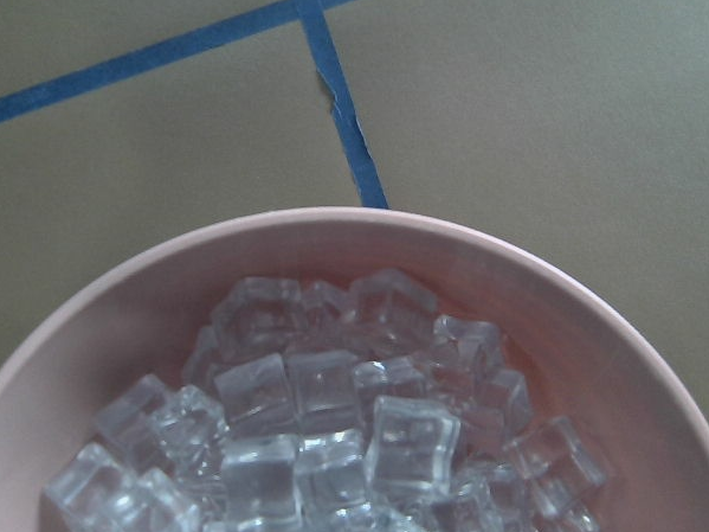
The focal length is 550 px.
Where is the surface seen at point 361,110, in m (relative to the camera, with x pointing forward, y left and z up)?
(0.231, -0.003, 0.065)

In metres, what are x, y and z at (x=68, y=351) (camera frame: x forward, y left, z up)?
(0.141, 0.074, -0.022)

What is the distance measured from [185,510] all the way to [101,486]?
0.092 feet

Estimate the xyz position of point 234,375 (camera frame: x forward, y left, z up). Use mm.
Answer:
(177, 39, -35)

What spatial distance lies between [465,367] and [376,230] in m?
0.067

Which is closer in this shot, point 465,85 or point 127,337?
point 127,337

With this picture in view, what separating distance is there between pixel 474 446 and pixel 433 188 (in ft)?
0.343

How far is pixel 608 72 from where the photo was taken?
230mm

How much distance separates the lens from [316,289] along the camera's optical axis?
182 mm

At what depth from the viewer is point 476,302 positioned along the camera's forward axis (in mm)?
174

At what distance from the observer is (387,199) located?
229mm

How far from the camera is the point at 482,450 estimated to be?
0.582 feet

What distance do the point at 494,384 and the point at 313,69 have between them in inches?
5.78

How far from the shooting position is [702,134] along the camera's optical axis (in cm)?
22.8

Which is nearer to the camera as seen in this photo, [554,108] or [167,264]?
[167,264]

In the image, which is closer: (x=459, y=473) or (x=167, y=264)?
(x=167, y=264)

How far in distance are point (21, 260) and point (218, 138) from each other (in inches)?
3.84

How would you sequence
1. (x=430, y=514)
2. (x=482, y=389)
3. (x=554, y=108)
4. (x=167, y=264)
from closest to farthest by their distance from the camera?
(x=167, y=264) → (x=430, y=514) → (x=482, y=389) → (x=554, y=108)

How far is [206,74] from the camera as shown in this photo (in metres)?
0.232

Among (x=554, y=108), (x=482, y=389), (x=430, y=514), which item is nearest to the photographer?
(x=430, y=514)

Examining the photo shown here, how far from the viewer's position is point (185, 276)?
148 mm

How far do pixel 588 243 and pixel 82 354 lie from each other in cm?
19.1

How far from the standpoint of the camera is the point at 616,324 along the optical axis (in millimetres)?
128
